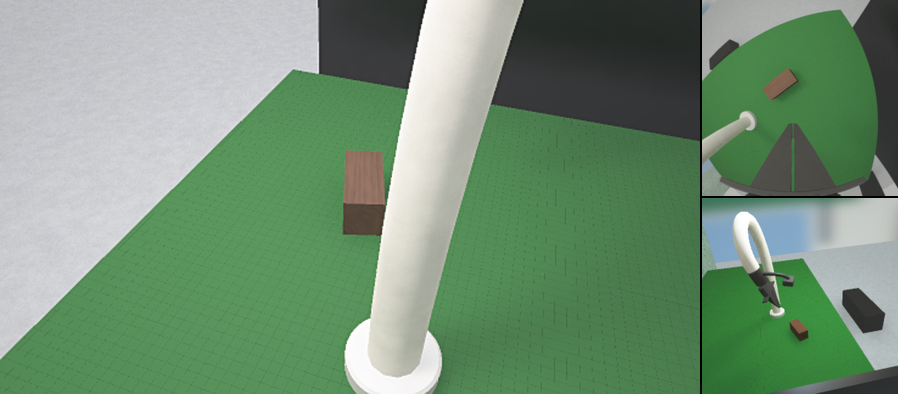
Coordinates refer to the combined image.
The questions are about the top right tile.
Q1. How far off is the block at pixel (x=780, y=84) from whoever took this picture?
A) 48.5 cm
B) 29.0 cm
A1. B

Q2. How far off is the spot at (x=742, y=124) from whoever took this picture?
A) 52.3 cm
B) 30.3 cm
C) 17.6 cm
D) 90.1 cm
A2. B

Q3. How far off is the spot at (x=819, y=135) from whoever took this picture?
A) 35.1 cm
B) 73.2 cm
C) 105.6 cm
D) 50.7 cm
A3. A

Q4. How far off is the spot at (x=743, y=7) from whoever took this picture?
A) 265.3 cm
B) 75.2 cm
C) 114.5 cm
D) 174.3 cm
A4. C

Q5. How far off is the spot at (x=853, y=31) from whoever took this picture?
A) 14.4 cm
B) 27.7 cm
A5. B

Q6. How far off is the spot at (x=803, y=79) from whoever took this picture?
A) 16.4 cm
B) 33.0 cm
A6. B

